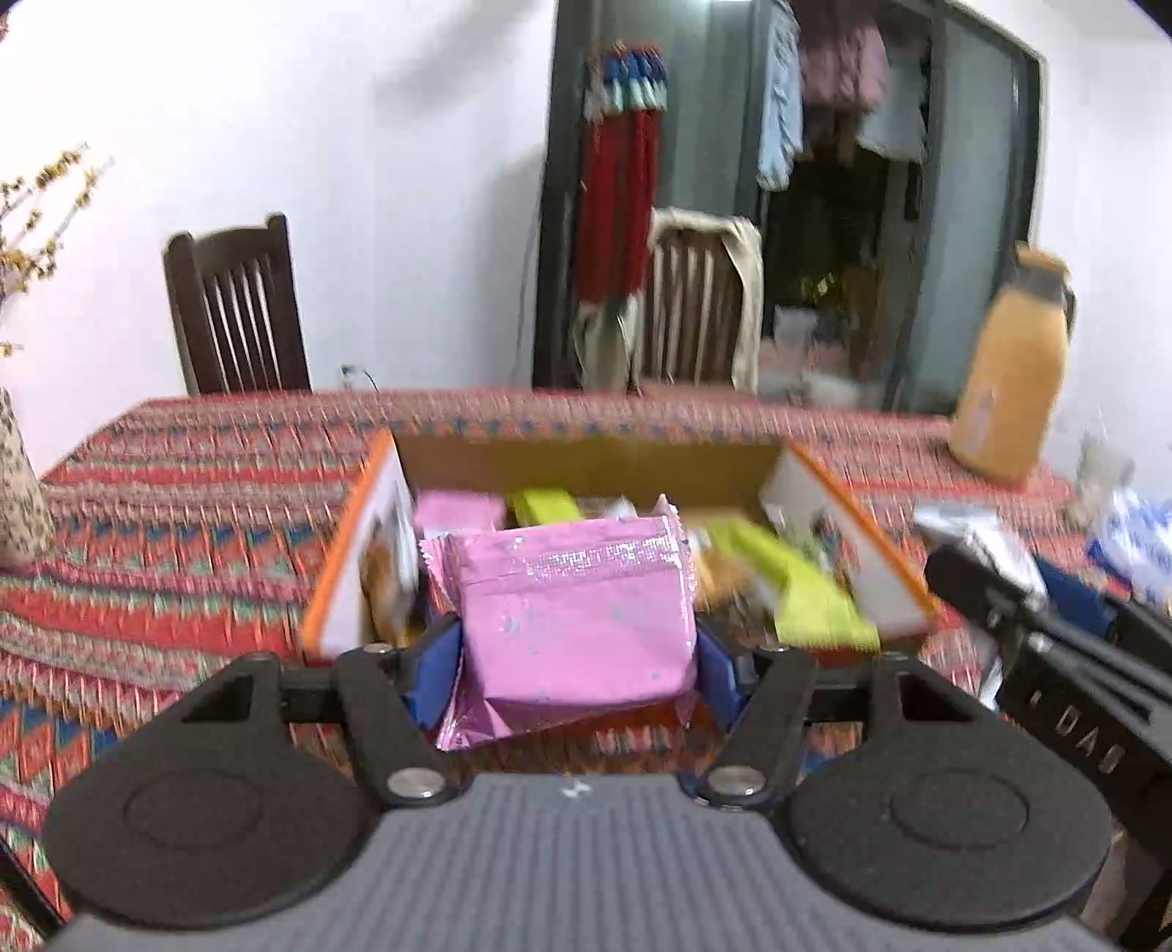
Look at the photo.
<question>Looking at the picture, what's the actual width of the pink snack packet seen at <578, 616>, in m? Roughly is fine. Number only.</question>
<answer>0.06</answer>
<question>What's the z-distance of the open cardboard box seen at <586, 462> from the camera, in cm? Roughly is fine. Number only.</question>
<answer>43</answer>
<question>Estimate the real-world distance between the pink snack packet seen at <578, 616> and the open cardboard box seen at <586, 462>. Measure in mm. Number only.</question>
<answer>297</answer>
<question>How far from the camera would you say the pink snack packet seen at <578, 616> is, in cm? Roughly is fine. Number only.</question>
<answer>13</answer>
